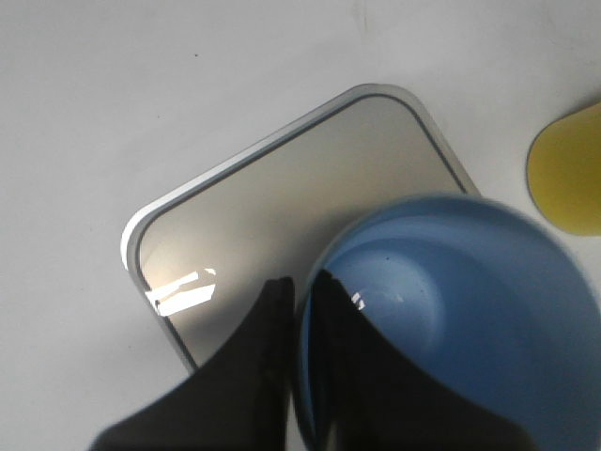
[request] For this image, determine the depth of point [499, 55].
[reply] around 24.8 cm
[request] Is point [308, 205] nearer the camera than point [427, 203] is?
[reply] no
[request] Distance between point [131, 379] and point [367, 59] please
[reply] around 18.8 cm
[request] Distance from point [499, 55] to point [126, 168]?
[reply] around 19.9 cm
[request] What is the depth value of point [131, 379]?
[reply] around 20.4 cm
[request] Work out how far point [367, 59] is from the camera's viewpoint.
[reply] around 23.6 cm
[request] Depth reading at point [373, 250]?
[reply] around 18.7 cm
